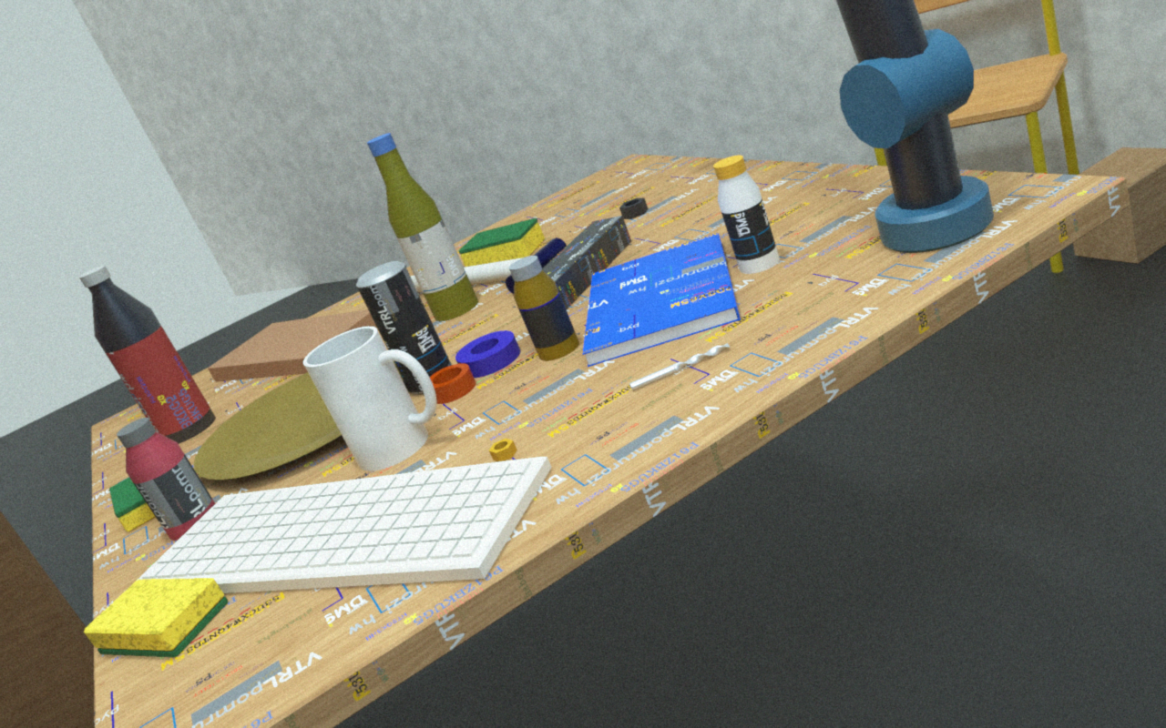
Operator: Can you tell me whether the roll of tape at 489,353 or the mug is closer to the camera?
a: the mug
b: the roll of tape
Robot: a
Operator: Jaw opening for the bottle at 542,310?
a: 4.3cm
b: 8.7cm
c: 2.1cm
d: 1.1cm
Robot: a
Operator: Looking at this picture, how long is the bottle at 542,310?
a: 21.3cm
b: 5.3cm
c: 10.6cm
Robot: c
